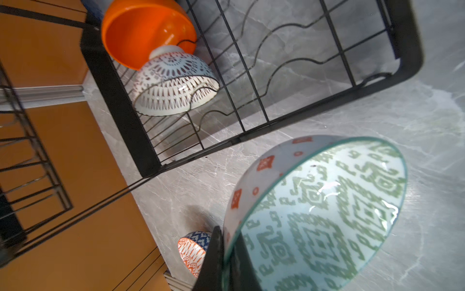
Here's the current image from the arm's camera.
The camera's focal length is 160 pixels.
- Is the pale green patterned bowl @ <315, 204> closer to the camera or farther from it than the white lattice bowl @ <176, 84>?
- Closer
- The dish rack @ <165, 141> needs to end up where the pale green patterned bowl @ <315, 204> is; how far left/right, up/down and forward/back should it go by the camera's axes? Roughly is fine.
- Right: 214 mm, down: 45 mm, back: 252 mm
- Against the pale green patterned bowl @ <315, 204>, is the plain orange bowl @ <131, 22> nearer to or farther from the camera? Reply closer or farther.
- Farther
